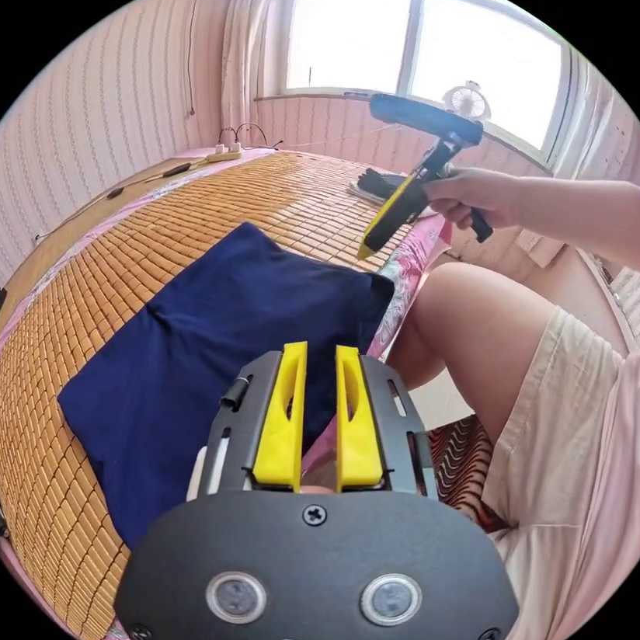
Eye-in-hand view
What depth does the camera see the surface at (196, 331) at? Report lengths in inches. ~12 inches.
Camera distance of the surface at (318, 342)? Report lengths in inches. ~12 inches.
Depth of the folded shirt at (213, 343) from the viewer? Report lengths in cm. ~29 centimetres.
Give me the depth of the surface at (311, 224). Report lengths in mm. ~511 millimetres.
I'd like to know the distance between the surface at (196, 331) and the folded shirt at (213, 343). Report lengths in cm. ~4 centimetres.
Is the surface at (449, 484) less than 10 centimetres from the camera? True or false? False.
